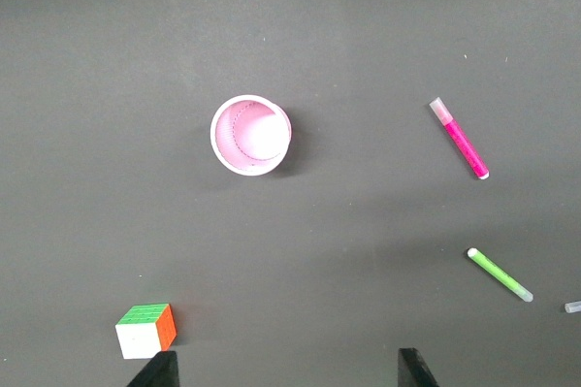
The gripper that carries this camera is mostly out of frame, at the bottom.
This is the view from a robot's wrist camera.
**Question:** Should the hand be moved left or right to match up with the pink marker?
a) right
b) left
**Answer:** a

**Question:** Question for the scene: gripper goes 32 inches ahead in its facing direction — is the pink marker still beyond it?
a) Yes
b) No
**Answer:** b

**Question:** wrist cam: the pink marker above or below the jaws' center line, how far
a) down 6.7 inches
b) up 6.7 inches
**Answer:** b

